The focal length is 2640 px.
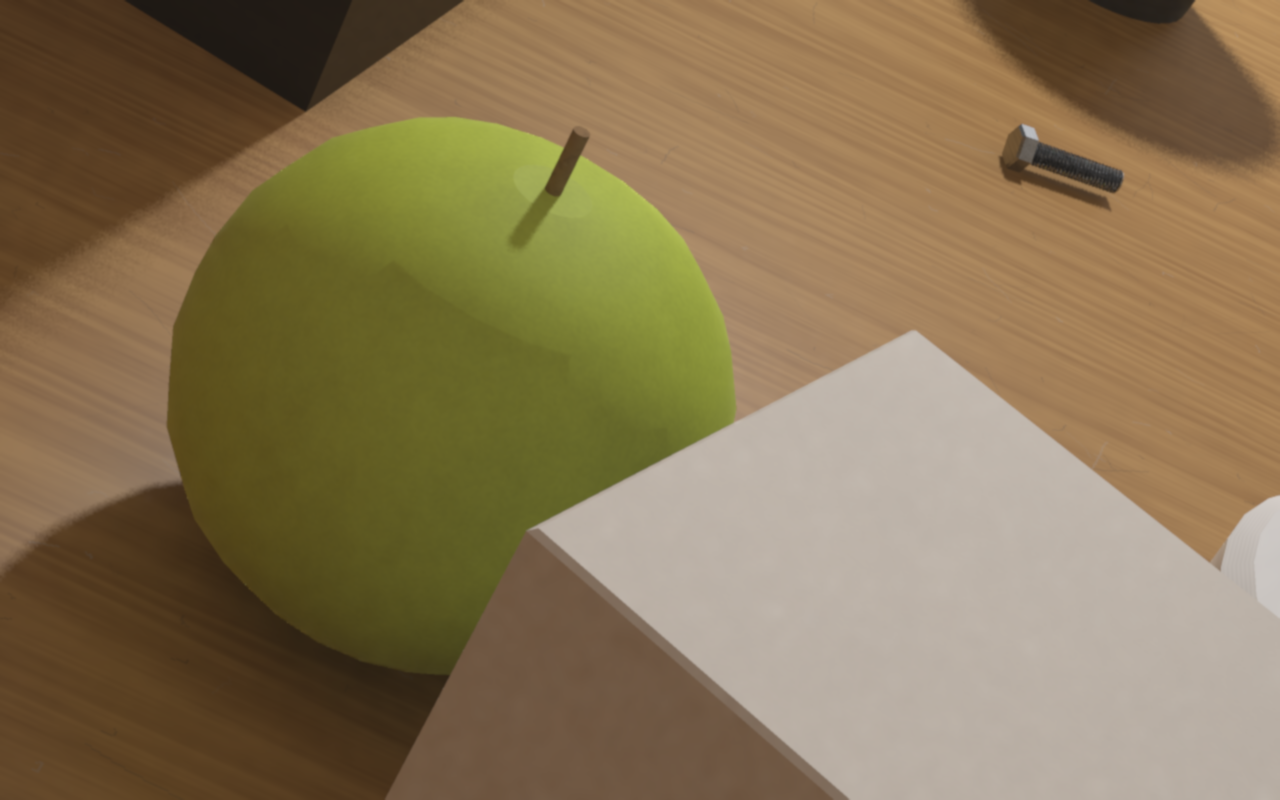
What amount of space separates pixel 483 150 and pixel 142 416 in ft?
0.265

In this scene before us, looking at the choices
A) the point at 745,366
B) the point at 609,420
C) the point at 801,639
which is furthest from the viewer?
the point at 745,366

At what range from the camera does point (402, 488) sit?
13.56 inches

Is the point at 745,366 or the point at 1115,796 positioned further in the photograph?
the point at 745,366

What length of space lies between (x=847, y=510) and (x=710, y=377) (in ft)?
0.166

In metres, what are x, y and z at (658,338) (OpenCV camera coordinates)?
(0.002, -0.008, 0.357)

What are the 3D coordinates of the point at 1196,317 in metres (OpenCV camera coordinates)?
(0.125, -0.019, 0.593)

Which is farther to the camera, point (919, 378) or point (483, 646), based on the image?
point (919, 378)

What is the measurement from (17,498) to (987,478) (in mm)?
142

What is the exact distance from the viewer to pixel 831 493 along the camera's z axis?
323 mm

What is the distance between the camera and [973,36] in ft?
2.180

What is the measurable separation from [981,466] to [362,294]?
0.274ft

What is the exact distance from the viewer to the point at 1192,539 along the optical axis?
0.517 m

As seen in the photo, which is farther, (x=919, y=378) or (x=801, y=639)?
(x=919, y=378)

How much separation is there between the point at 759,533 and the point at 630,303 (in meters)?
0.056

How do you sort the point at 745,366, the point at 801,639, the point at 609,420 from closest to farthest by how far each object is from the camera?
the point at 801,639
the point at 609,420
the point at 745,366

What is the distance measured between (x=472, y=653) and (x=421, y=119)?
0.102 meters

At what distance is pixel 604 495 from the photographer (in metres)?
0.303

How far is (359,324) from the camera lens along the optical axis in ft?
1.130

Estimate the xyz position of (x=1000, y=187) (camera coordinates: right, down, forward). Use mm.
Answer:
(82, -48, 603)

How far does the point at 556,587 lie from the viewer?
0.293 m

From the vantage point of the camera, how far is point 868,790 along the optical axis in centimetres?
28.1

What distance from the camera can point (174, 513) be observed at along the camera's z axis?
397mm
